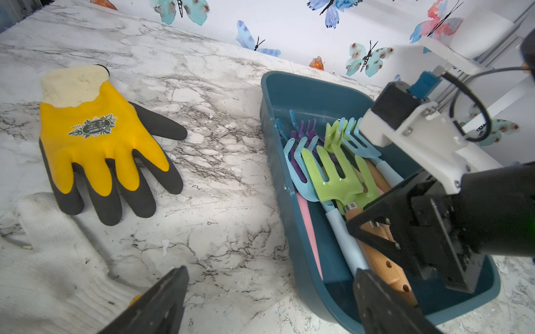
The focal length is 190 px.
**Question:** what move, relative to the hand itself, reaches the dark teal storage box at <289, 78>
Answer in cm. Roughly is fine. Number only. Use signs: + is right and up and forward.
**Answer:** 4, 7, 31

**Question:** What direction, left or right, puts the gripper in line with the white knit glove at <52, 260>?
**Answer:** left

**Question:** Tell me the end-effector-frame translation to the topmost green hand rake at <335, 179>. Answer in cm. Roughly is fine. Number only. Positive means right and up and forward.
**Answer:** 9, -4, 17

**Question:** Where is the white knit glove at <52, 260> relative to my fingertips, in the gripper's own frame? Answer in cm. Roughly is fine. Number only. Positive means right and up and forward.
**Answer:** -18, -4, 4

